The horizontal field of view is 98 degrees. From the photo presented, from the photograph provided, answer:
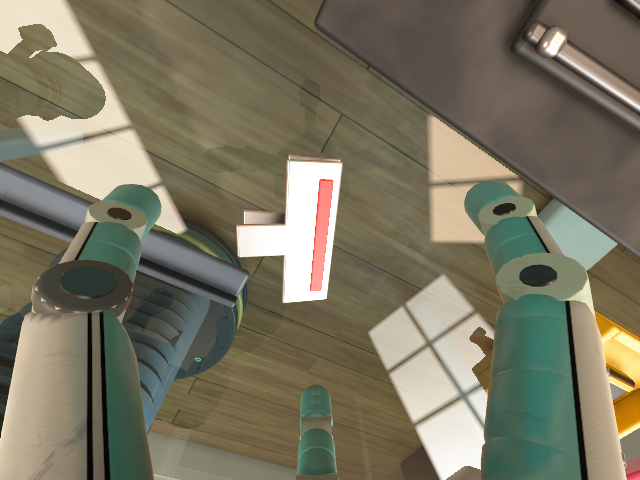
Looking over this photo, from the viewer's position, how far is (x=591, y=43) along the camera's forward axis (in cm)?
12.5

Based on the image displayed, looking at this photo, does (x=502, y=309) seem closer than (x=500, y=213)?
Yes

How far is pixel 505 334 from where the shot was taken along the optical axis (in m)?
0.060

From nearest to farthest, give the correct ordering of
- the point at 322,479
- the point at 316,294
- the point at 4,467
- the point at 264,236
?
the point at 4,467 < the point at 322,479 < the point at 264,236 < the point at 316,294

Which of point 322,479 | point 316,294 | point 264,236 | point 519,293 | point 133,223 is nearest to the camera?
point 519,293

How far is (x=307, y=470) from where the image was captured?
0.118 metres

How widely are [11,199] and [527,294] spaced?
243 millimetres

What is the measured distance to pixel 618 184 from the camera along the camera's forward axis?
16.3 centimetres

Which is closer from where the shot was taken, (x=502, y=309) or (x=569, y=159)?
(x=502, y=309)

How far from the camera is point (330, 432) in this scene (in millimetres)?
140

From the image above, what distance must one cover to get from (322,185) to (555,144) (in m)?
0.130

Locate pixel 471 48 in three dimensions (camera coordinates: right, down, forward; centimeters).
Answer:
(7.2, -9.1, 13.1)

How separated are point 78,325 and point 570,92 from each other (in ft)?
0.708

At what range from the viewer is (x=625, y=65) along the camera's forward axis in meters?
0.129

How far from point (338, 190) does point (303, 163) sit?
0.025 meters

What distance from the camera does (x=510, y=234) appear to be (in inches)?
3.21

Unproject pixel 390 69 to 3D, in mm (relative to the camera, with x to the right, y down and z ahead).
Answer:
(34, -82, 134)

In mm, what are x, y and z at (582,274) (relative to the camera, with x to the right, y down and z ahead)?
(58, 8, 61)

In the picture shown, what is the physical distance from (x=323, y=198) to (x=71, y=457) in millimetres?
127

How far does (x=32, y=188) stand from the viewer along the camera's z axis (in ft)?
0.504

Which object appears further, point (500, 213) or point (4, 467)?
point (500, 213)

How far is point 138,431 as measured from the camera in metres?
0.049

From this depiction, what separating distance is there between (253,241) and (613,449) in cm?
14.0
